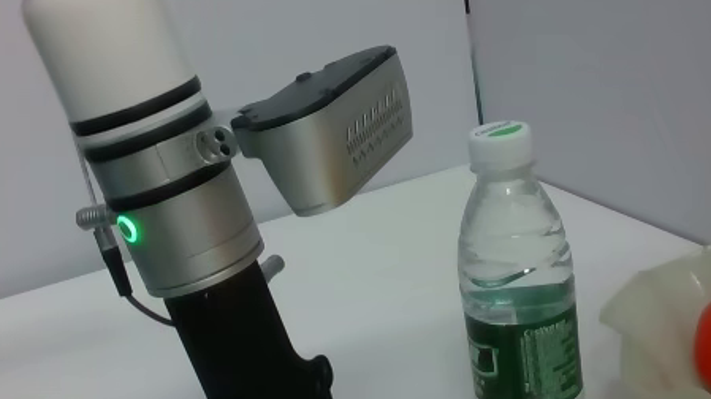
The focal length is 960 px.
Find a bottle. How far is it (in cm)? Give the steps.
Location: (515, 263)
Endpoints: (462, 293), (574, 284)
Size in pixels = √((574 − 462)² + (293 − 284)²) = 112 px
Real size ≈ 5.7 cm
Distance from the camera = focal length × real size ÷ size in pixels = 960 × 5.7 ÷ 112 = 48.9 cm
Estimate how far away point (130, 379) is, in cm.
68.3
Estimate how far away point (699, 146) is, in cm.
70.5
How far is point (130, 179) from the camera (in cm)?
39.2
